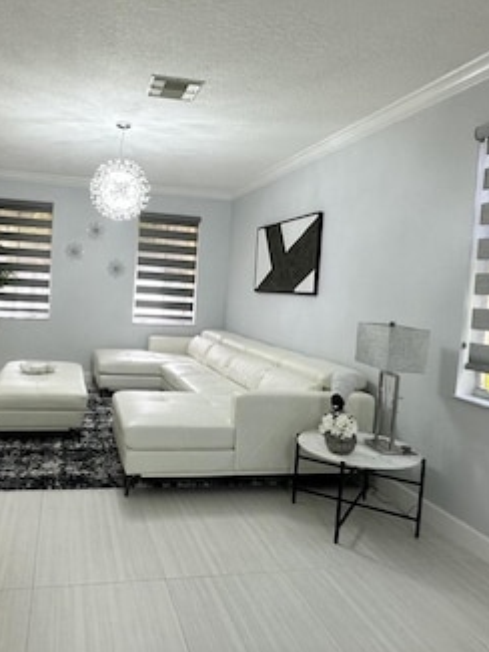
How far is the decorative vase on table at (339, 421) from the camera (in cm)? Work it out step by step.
Edges: (330, 397), (354, 449)
Actual span ~ 30.5 cm
Apparent span = sqrt((354 - 330)**2 + (449 - 397)**2) = 57 px
Focal length ~ 510 px
Depth = focal length * actual span / apparent span = 510 * 30.5 / 57 = 272.9 cm
